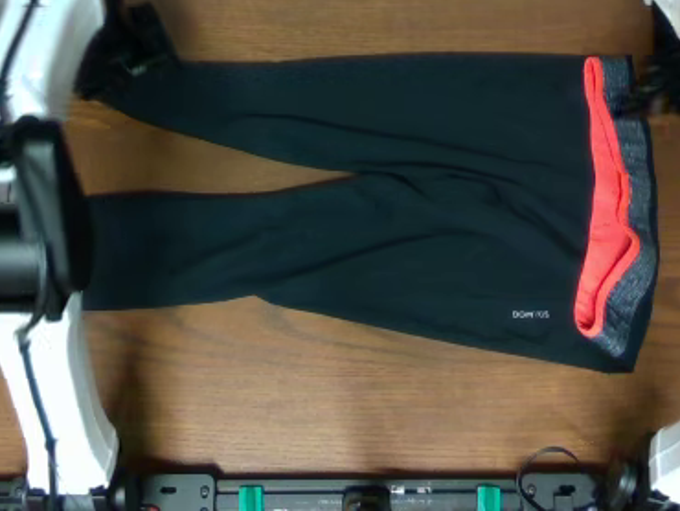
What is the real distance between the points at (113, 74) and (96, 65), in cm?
1.8
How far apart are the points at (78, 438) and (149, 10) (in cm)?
42.0
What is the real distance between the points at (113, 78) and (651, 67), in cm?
52.0
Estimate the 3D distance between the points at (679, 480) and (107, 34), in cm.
60.1
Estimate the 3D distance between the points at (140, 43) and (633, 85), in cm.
49.0
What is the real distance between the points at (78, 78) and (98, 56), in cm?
4.7
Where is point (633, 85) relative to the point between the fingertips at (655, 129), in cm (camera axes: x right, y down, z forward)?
-3.9, -4.1, -4.1
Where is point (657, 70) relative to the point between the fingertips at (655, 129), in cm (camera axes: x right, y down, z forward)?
-3.0, -5.1, -7.8
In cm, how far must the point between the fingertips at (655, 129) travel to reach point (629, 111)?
10.1
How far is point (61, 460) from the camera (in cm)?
64.9
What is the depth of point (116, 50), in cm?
78.7
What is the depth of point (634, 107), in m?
0.791
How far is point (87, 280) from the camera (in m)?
0.583
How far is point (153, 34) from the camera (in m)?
0.836
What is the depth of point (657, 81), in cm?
79.5
